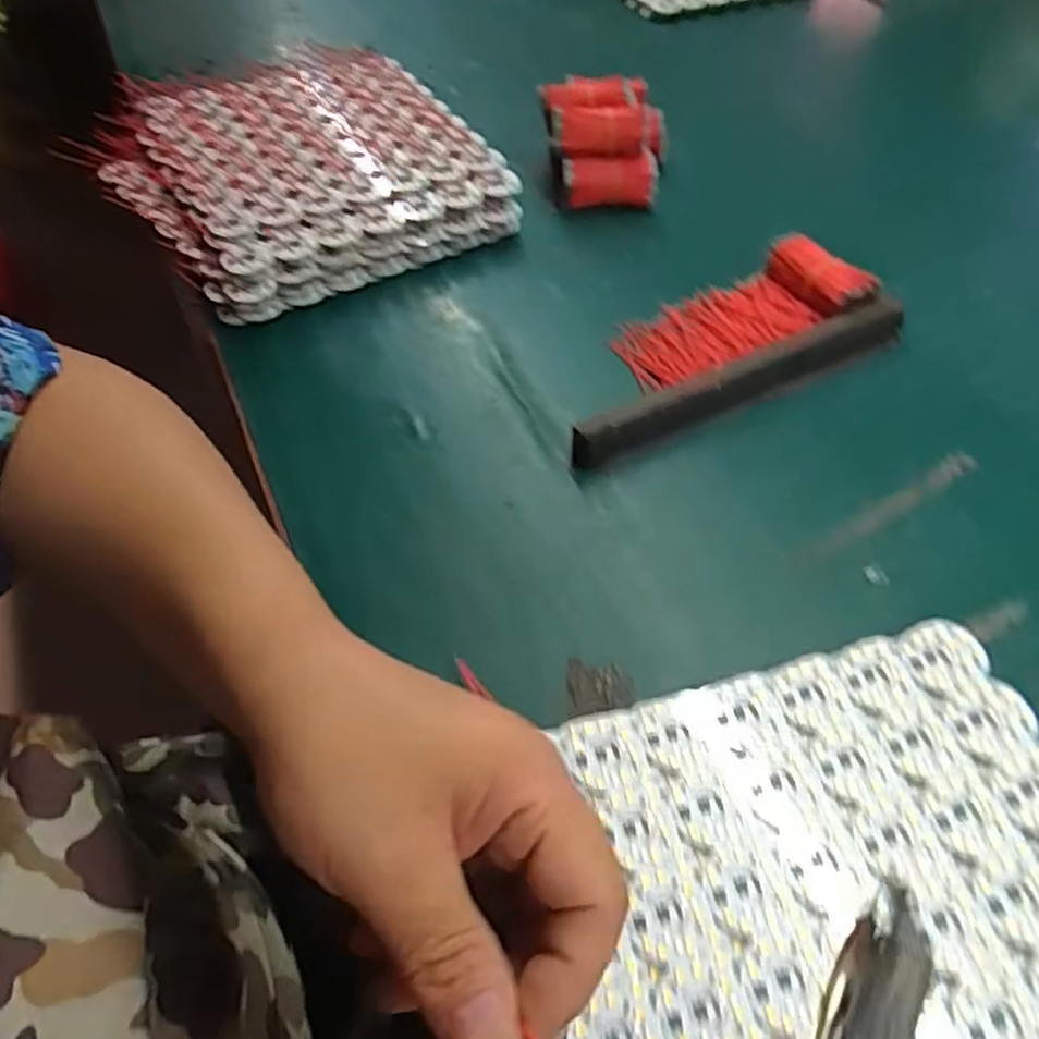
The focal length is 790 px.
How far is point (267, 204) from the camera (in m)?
0.583
